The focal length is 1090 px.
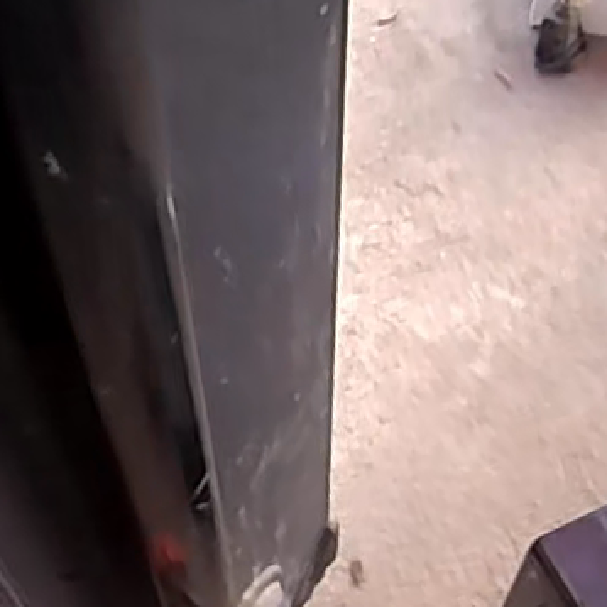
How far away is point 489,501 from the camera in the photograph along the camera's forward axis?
51.2 cm

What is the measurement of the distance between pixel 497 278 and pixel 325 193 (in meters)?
0.337

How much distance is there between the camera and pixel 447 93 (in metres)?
0.655

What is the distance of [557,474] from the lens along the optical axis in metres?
0.519

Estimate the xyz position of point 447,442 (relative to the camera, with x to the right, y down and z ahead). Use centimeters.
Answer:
(7.1, 6.9, 53.1)

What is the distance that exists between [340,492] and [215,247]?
12.34 inches

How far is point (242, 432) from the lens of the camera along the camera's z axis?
292mm

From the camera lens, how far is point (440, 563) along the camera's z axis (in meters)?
0.496

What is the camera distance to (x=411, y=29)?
2.237 ft

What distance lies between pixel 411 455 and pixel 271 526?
0.612ft

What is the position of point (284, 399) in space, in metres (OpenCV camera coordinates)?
(-0.005, 0.028, 0.308)

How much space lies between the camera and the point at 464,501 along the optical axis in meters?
0.512

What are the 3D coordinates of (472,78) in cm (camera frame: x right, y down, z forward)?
(10.2, -13.3, 66.0)

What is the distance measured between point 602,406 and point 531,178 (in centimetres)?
14.5

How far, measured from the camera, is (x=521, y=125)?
2.095 feet

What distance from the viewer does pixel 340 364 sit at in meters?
0.559
